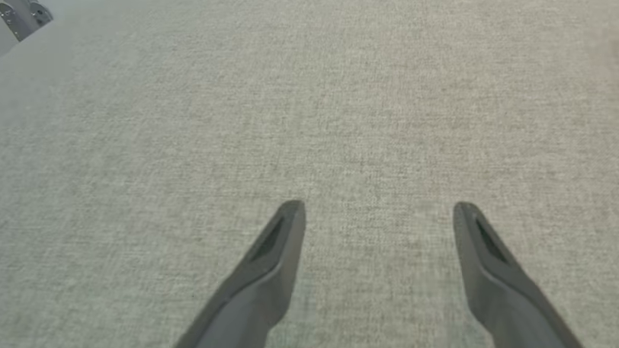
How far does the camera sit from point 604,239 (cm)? 10.8 centimeters
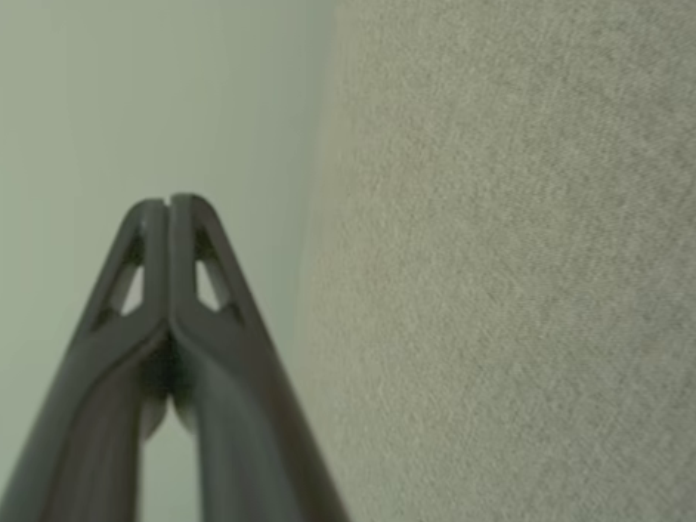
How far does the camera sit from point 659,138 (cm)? 18.7 centimeters
